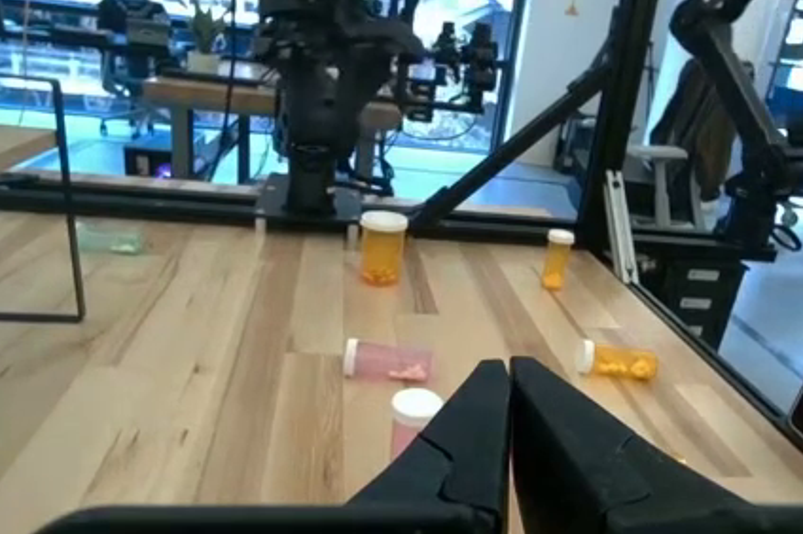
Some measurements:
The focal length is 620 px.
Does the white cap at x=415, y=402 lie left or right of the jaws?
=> Going by the photo, left.
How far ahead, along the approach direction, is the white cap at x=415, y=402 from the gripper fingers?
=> Estimated 18.4 centimeters.
